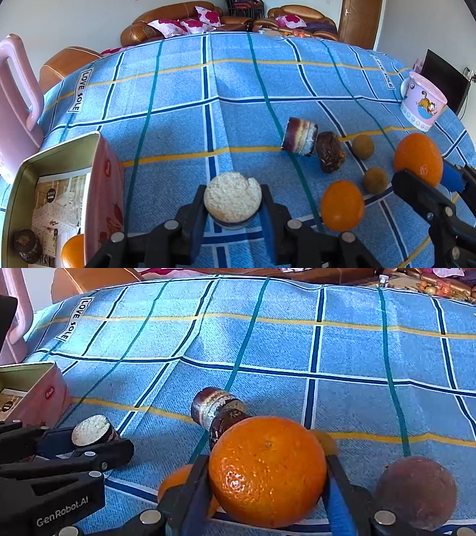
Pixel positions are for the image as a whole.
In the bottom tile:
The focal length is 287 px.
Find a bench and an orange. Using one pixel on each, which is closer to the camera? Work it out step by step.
Bench: at (355, 370), depth ≈ 28.0 cm
Orange: at (267, 470), depth ≈ 9.8 cm
Compare the depths: 9.8 < 28.0
Closer: orange
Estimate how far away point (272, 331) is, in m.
0.324
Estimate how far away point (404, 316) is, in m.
0.307
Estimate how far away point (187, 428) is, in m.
0.223
